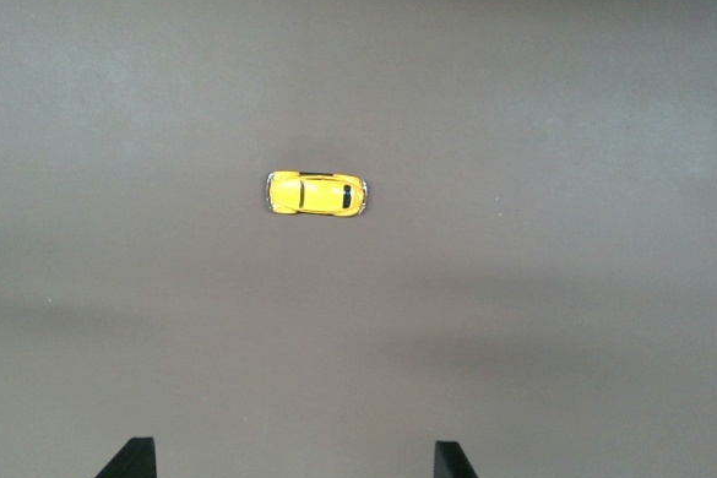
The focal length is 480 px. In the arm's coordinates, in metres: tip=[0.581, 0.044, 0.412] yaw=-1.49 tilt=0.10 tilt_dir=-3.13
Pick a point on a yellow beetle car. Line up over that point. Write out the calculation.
Yellow beetle car: pixel (295, 191)
Spot straight below the gripper: (319, 256)
Error right in the image ≈ -0.023 m
Error up in the image ≈ 0.078 m
Image right, in the arm's axes = (cos(yaw), sin(yaw)) = (cos(-1.49), sin(-1.49)) = (0.081, -0.997)
Image up, in the arm's axes = (-sin(yaw), cos(yaw)) = (0.997, 0.081)
Move = error right · image right + error up · image up = -0.023 · (0.081, -0.997) + 0.078 · (0.997, 0.081) = (0.076, 0.029) m
New position = tip + move = (0.581, 0.044) + (0.076, 0.029) = (0.657, 0.073) m
Distance to move = √(0.076² + 0.029²) = 0.081 m
Lined up to begin with (within 0.02 m)? 0.081 ≥ 0.02, so no
